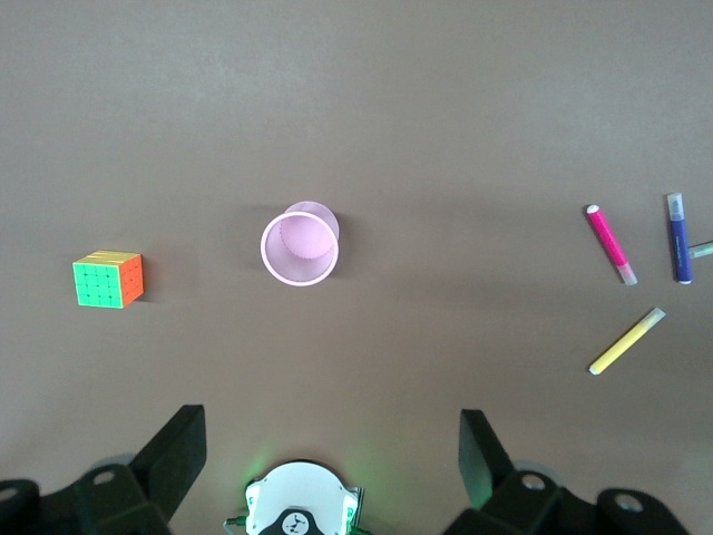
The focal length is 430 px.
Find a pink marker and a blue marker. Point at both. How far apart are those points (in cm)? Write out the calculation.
Pink marker: at (595, 214), depth: about 57.0 cm
Blue marker: at (680, 236), depth: about 57.3 cm
Gap across the image: about 12.0 cm
Depth gap = 57.3 - 57.0 = 0.3 cm
Total distance = sqrt(gap across the image^2 + depth gap^2) = sqrt(12.0^2 + 0.3^2) = 12.0 cm
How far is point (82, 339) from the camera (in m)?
0.645
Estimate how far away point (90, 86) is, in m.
0.537
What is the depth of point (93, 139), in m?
0.557
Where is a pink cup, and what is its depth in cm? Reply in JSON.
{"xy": [301, 240], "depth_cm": 58.4}
